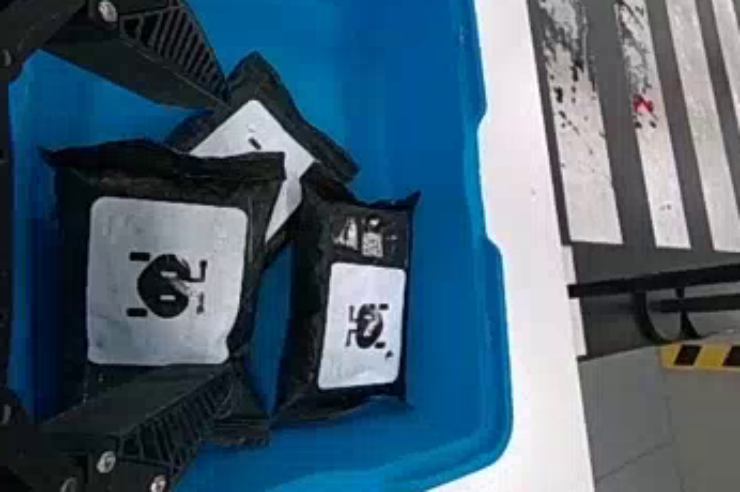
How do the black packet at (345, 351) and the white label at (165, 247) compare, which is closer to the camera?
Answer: white label
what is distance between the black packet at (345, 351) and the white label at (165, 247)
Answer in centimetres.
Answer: 10.9
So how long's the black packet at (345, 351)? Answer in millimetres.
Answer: 123
